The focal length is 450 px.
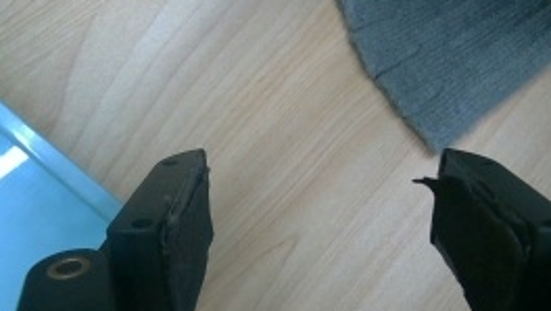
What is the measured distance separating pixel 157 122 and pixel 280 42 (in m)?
0.069

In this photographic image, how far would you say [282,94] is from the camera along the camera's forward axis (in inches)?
8.45

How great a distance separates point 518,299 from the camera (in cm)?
7.4

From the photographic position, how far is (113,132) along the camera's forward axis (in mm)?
202

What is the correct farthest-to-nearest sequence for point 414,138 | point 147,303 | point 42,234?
point 414,138, point 42,234, point 147,303

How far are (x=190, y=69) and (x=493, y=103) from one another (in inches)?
5.80

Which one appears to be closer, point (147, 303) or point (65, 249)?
point (147, 303)

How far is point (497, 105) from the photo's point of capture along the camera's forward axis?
0.223m

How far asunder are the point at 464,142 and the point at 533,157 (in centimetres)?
3.8

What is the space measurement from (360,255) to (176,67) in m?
0.120

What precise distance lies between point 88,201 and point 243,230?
9.2 cm

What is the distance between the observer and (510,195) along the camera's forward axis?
8.3cm

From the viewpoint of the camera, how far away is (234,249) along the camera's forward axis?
19.8 cm

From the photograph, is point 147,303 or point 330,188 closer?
point 147,303

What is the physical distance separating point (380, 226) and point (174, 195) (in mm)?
140

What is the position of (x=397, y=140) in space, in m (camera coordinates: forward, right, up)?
(0.217, 0.059, 0.007)

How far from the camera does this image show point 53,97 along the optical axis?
0.664ft

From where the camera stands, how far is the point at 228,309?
0.633 feet

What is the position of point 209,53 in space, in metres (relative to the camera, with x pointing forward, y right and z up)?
(0.215, -0.030, 0.047)

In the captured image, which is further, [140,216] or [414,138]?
[414,138]

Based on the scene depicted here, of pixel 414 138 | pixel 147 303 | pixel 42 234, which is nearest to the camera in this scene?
pixel 147 303

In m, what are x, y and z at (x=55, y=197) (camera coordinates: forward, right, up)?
(0.194, -0.093, -0.018)

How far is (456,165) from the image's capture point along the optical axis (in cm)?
9.9
